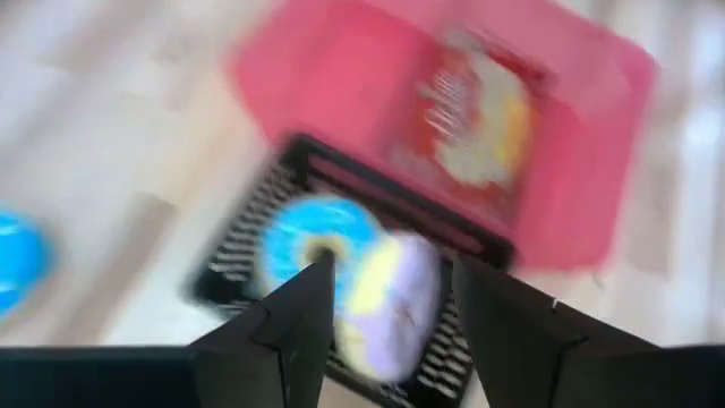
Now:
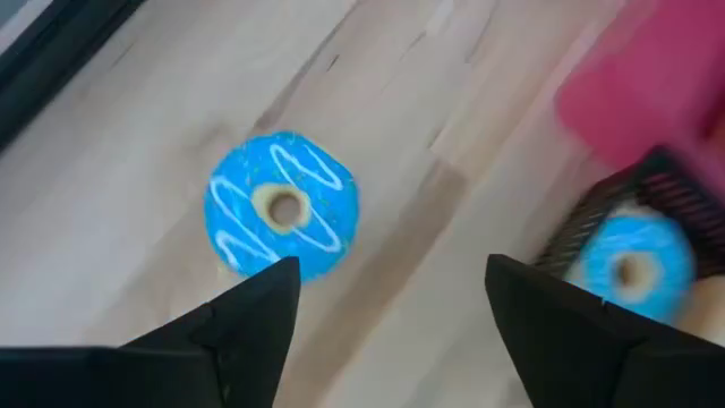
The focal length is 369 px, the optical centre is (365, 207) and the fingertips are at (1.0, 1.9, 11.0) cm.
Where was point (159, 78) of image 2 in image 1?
out of view
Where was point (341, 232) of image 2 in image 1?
[15, 272]
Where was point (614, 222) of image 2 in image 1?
[294, 207]
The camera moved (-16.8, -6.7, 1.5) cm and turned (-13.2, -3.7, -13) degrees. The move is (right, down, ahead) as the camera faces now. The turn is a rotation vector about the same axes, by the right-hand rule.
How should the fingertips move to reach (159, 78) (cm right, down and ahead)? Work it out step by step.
Same point in image 1: out of view, so can't triangulate
Estimated depth ≈ 21.3 cm
Right of the camera ≈ -12.0 cm
Down from the camera ≈ -7.6 cm
From the fingertips = (right, down, depth) - fingertips = (-12.0, -7.6, 21.3) - (1.0, 1.9, 11.0) = (-13.0, -9.5, 10.3) cm
Between the fingers? no
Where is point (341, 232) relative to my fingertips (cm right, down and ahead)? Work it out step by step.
Same point in image 1: (15, 272)
Lens distortion: small
With the camera's turn undone = (15, 272) rotated by (13.2, 3.7, 13) degrees = (58, 112)
Shift in x = 58 - 341 = -283 px
Pixels from centre = 58 - 365 = -307 px
Depth = (focal length × move right - pixels from centre × move ahead) / shift = (369 × (-16.8) - (-307) × 1.5) / (-283) = (-6199.2 - (-460.5)) / (-283) = -5738.7 / (-283) = 20.3 cm
Right of the camera = (x - centre x) × depth / focal length = (341 - 365) × 20.3 / 369 = -1.3 cm
Down from the camera = (y - centre y) × depth / focal length = (232 - 207) × 20.3 / 369 = 1.4 cm
From the fingertips = (right, down, depth) - fingertips = (-1.3, 1.4, 20.3) - (1.0, 1.9, 11.0) = (-2.3, -0.5, 9.3) cm
Between the fingers? no
